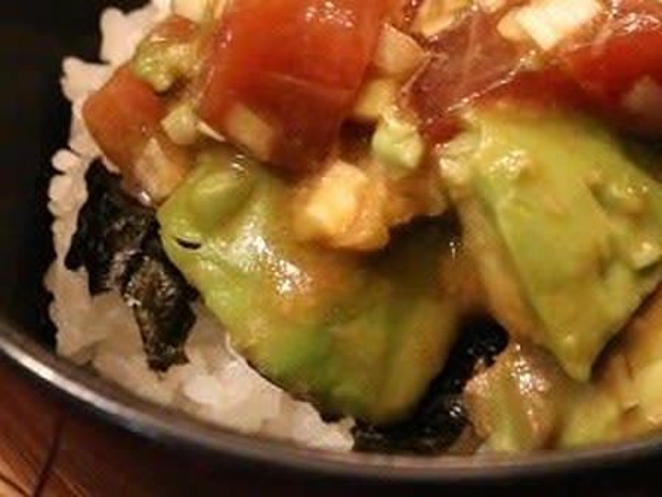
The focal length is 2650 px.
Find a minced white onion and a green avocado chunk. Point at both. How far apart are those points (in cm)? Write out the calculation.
Minced white onion: at (554, 15), depth ≈ 25.8 cm
Green avocado chunk: at (312, 293), depth ≈ 25.3 cm
Gap in the image plane ≈ 3.5 cm
Depth gap = 25.8 − 25.3 = 0.5 cm
Total distance = √(gap in the image plane² + depth gap²) = √(3.5² + 0.5²) = 3.5 cm
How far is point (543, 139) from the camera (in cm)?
25.1
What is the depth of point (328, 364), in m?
0.254
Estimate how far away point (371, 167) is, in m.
0.255
